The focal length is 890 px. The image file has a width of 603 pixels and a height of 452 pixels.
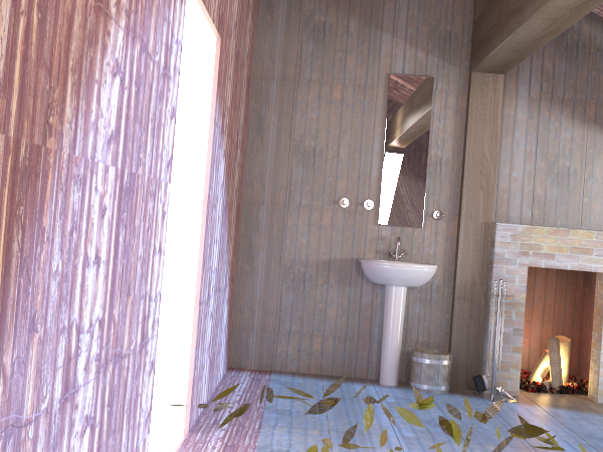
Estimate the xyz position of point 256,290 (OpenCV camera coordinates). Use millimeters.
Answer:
(-355, 511, 7055)

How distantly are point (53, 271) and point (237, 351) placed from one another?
5.09 m

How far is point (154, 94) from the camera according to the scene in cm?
307

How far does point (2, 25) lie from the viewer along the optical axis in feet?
5.19

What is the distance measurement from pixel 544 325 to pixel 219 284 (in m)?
3.68

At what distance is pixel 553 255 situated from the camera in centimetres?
685

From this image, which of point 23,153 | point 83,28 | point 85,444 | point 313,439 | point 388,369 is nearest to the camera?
point 23,153

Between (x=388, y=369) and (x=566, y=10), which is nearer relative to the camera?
(x=566, y=10)

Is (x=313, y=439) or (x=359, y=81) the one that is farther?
(x=359, y=81)

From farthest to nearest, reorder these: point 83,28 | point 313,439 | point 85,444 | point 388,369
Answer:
point 388,369
point 313,439
point 85,444
point 83,28

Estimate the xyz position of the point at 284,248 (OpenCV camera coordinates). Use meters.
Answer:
(-0.13, 0.18, 7.05)

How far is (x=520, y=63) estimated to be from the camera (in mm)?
7051

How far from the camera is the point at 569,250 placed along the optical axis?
6.85 meters

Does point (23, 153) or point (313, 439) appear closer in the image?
point (23, 153)

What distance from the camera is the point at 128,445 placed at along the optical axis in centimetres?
314

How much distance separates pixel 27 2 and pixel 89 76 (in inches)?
20.0

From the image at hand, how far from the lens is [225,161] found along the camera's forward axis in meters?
5.59

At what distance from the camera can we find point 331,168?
278 inches

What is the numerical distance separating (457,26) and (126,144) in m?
4.89

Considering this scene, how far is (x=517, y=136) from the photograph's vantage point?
7053 millimetres

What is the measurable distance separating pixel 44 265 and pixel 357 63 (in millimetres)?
5358

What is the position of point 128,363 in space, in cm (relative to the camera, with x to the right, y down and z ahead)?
(-59, 46, 301)

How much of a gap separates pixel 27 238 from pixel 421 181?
542cm
